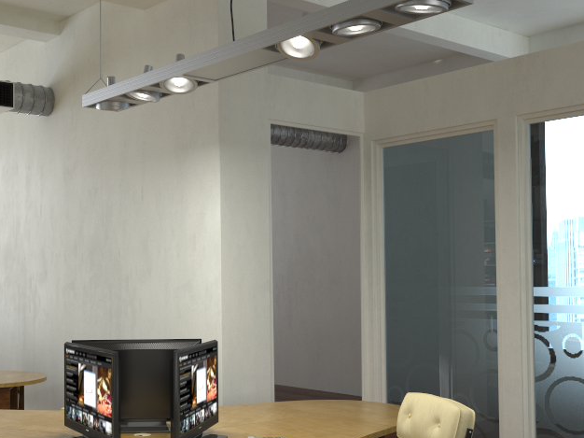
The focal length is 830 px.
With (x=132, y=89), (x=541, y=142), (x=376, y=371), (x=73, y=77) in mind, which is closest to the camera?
(x=132, y=89)

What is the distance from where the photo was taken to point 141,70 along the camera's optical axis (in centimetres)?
760

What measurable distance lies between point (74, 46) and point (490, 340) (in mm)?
5022

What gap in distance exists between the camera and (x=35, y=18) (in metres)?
8.56

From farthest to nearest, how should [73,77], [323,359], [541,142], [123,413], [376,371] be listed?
[323,359] → [73,77] → [376,371] → [541,142] → [123,413]

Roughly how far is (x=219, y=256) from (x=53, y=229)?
284 centimetres

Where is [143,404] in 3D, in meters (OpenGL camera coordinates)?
(-0.91, -1.14, -4.95)

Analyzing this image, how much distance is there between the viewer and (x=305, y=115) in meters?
7.47

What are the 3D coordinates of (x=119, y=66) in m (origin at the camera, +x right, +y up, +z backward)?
(-1.65, 1.46, -7.87)

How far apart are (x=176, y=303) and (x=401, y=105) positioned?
2.72m

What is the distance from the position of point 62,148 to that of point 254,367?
341 cm

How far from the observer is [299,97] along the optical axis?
7.44 meters

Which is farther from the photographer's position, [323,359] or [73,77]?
[323,359]

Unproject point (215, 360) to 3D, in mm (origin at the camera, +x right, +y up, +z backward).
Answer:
(-465, -856, -4944)

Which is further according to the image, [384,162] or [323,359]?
[323,359]

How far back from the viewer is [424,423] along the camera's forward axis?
178 inches

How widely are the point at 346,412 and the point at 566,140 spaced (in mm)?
2741

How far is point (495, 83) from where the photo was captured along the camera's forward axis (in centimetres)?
705

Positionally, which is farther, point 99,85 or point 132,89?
point 99,85

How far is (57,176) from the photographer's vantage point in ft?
28.5

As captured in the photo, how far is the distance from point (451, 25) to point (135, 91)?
4743 mm

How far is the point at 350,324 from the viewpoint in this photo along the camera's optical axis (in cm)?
1189

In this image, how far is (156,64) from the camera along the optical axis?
7432 millimetres
